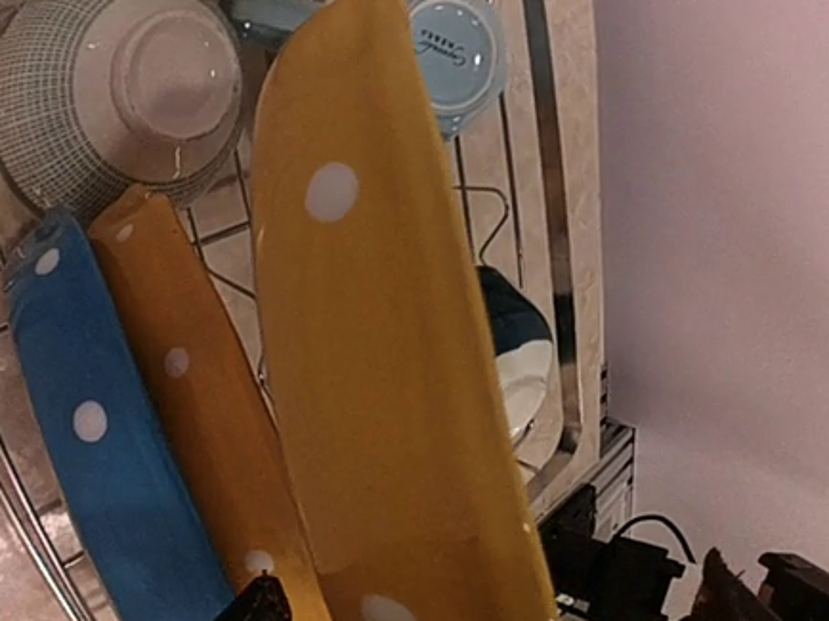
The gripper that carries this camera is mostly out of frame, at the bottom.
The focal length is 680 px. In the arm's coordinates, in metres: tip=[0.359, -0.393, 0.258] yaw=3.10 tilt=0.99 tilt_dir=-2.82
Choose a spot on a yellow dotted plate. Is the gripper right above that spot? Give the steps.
Yellow dotted plate: at (425, 543)
Where the gripper would land: (236, 489)
Gap right in the image: about -0.012 m, after correcting for the viewing angle (in raw pixels, the point is right of the landing spot)
Gap up in the image: about 0.017 m, after correcting for the viewing angle (in raw pixels, the point is below the landing spot)
Image right, in the arm's axes = (cos(yaw), sin(yaw)) = (cos(3.10), sin(3.10)) = (-0.999, 0.042)
Image up, in the arm's axes = (-sin(yaw), cos(yaw)) = (-0.042, -0.999)
Move = gap right * image right + gap up * image up = -0.012 * (-0.999, 0.042) + 0.017 * (-0.042, -0.999) = (0.011, -0.017) m
New position = tip + move = (0.359, -0.393) + (0.011, -0.017) = (0.370, -0.410) m
Distance to move = sqrt(0.011^2 + (-0.017)^2) = 0.02025 m
Lined up (within 0.02 m)? 0.02025 >= 0.02, so no
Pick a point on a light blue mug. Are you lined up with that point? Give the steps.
Light blue mug: at (457, 31)
Where the gripper would land: (236, 489)
Gap right in the image: about 0.133 m
Gap up in the image: about 0.118 m
Image right, in the arm's axes = (cos(yaw), sin(yaw)) = (cos(3.10), sin(3.10)) = (-0.999, 0.042)
Image up, in the arm's axes = (-sin(yaw), cos(yaw)) = (-0.042, -0.999)
Move = gap right * image right + gap up * image up = 0.133 * (-0.999, 0.042) + 0.118 * (-0.042, -0.999) = (-0.138, -0.112) m
New position = tip + move = (0.359, -0.393) + (-0.138, -0.112) = (0.221, -0.505) m
Distance to move = sqrt((-0.138)^2 + (-0.112)^2) = 0.178 m
Lined up (within 0.02 m)? 0.178 >= 0.02, so no
